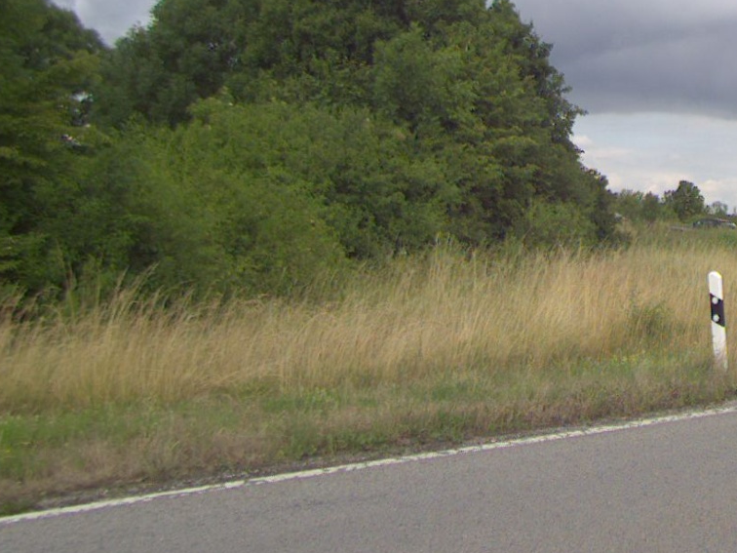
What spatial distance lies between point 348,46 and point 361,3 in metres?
1.25

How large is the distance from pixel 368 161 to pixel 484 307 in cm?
970

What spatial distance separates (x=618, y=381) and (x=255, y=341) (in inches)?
163

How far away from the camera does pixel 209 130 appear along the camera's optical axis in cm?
2183

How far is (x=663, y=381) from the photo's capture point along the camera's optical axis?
7.92 meters

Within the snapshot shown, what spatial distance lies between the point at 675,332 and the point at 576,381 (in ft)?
13.4

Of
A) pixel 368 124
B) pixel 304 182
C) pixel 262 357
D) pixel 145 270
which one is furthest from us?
pixel 368 124

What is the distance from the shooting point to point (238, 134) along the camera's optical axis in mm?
20340

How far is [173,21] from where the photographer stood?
3247 cm

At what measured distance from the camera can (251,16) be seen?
29.3 meters

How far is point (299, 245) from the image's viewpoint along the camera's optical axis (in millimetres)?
16892

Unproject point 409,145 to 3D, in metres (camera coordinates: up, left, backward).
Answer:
(3.03, -1.01, -23.51)

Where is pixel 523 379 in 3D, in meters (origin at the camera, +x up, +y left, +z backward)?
(-0.81, -1.25, -7.73)

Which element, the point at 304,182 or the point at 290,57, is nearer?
the point at 304,182

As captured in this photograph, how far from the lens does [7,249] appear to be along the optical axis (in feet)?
42.3

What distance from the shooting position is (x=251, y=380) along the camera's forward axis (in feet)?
27.2

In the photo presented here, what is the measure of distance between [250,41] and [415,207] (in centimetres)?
1085

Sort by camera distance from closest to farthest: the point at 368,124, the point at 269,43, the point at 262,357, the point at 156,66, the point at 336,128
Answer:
the point at 262,357 → the point at 336,128 → the point at 368,124 → the point at 269,43 → the point at 156,66

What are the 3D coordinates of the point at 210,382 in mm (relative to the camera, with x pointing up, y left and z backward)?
(-813, 1218, -8337)

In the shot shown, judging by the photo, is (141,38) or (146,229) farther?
(141,38)

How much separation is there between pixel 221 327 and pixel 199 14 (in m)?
23.8

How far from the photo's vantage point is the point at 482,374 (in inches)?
347

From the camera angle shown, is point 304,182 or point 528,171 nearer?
point 304,182
